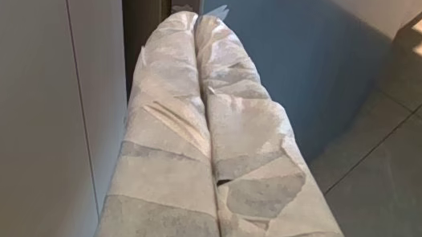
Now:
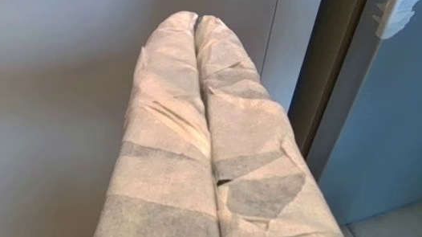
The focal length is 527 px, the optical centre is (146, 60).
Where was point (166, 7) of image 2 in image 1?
out of view
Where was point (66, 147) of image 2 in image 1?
out of view
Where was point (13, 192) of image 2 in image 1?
out of view
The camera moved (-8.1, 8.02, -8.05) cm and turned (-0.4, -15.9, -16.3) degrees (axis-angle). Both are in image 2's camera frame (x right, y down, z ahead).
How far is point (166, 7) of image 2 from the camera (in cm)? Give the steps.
Same point in image 1: out of view, so can't triangulate
Depth by eye ≈ 61.5 cm
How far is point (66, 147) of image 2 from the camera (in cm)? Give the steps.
Same point in image 1: out of view, so can't triangulate
Depth by eye ≈ 75.0 cm
